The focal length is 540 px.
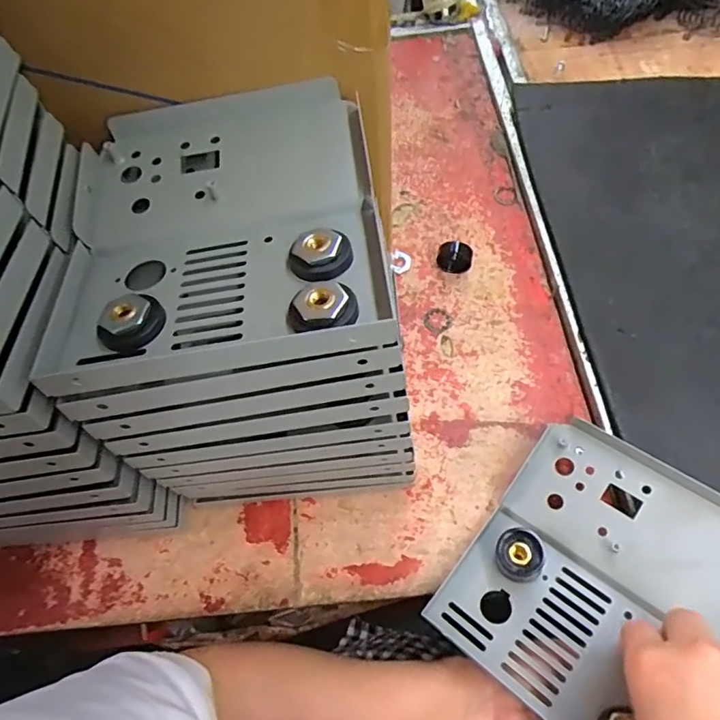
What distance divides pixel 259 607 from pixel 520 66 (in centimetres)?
60.4

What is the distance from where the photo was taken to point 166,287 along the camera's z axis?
26.9 centimetres

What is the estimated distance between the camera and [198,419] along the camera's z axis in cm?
26.2

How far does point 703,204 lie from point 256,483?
1.509 feet

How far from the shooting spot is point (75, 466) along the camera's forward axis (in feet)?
0.919

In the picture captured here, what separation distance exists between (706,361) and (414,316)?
225mm

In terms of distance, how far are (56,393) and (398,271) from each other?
1.018 ft

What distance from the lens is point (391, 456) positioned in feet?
1.065

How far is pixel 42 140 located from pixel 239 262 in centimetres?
13.3

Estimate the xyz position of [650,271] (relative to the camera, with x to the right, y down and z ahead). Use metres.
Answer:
(0.247, -0.076, 0.456)

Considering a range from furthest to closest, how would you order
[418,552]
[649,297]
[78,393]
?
[649,297] > [418,552] > [78,393]

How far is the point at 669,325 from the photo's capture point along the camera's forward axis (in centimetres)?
42.7

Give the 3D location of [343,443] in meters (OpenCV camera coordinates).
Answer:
(-0.009, 0.046, 0.297)

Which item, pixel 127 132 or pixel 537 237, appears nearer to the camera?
pixel 127 132

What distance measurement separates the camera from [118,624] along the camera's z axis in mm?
379

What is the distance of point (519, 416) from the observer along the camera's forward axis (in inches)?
16.39

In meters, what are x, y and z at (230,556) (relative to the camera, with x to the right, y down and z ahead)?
(-0.093, 0.141, 0.385)

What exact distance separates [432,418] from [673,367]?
0.608 ft

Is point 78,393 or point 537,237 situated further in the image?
point 537,237

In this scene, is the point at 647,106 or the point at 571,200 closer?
the point at 571,200

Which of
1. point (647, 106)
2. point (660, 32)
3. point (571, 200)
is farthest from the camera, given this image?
point (660, 32)

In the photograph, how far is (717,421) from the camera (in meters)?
0.379

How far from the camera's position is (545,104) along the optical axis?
0.558 meters
